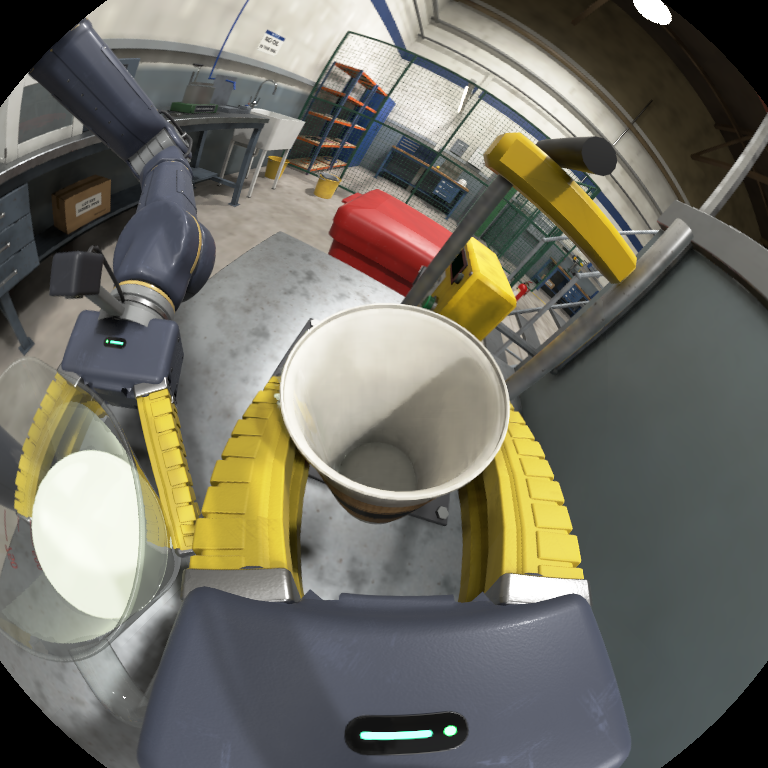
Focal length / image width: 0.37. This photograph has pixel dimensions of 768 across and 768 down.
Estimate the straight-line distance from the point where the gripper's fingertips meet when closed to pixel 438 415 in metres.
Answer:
0.030

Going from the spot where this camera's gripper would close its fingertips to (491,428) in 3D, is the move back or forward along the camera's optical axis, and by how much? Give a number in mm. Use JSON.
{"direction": "back", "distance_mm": 46}

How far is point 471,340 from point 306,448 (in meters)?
0.083

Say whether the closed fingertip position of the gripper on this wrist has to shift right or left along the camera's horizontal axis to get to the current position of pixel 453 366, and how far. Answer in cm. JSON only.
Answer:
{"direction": "right", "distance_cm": 3.2}

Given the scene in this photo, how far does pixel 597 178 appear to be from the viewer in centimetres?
414.2

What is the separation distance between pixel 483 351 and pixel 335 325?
0.065 metres

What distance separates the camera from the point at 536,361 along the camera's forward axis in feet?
0.749

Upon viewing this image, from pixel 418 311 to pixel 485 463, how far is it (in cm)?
7.8

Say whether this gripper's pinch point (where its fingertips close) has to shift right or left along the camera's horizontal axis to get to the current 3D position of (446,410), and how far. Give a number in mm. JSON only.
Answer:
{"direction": "right", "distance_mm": 31}

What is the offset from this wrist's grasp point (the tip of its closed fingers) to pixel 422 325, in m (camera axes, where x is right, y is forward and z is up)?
(0.017, -0.013, 0.049)

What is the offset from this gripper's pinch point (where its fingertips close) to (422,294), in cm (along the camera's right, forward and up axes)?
(2.7, 6.0, 8.8)

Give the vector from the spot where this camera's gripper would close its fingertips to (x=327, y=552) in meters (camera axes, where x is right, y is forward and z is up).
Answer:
(-0.052, 0.074, -0.128)

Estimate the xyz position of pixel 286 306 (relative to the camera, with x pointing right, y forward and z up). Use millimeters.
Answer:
(-134, 366, 106)

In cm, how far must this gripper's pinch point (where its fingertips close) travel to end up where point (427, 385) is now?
3.0

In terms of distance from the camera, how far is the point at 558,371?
1.531ft

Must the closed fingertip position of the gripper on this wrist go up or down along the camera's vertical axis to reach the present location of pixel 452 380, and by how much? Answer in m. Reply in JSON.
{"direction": "up", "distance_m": 0.022}

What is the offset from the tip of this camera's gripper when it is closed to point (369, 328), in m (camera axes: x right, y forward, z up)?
(-0.009, -0.011, 0.047)

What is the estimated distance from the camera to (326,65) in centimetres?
192.2

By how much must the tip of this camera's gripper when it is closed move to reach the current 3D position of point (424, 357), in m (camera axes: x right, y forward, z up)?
(0.019, -0.002, 0.034)

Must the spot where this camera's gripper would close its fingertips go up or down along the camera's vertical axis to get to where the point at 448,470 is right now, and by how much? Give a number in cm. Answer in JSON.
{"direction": "down", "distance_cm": 2.1}
